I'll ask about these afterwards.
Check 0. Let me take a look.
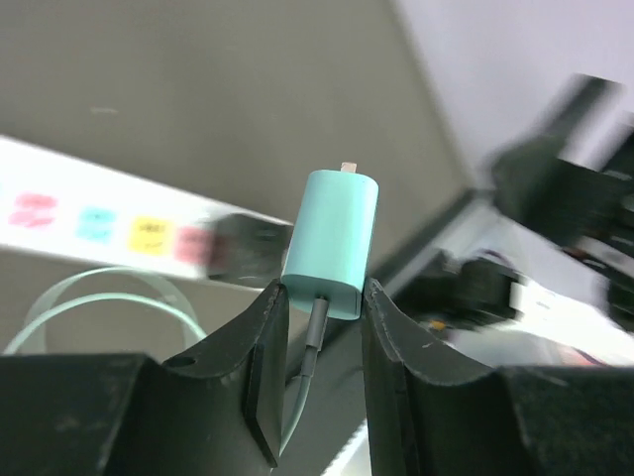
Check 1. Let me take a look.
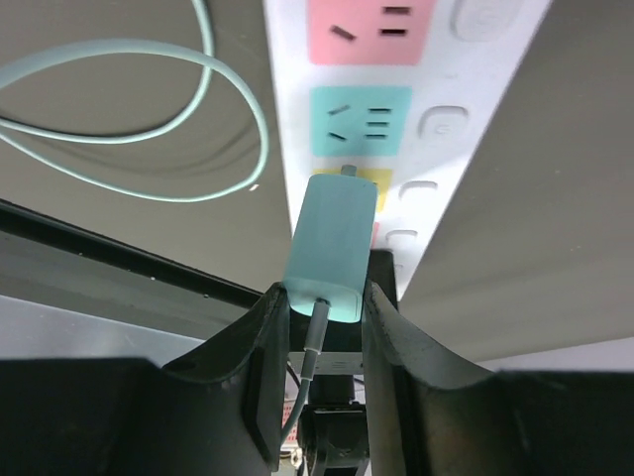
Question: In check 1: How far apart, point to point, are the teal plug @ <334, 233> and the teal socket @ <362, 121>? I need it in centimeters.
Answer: 4.4

